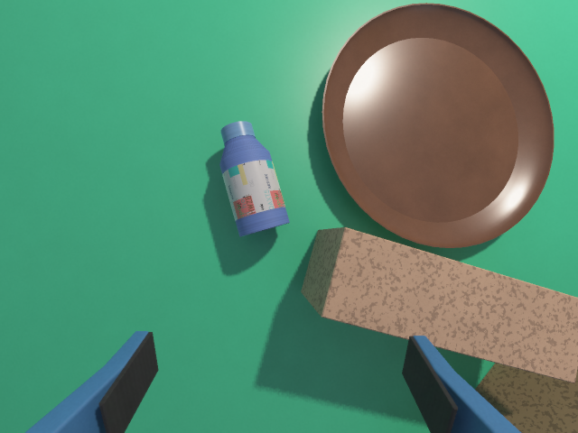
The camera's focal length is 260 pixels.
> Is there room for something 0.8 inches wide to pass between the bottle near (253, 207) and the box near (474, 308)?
yes
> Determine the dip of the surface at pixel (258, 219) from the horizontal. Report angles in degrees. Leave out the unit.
9
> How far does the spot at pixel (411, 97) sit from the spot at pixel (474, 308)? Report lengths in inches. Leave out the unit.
8.8
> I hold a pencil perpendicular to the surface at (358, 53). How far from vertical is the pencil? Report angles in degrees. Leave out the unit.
28
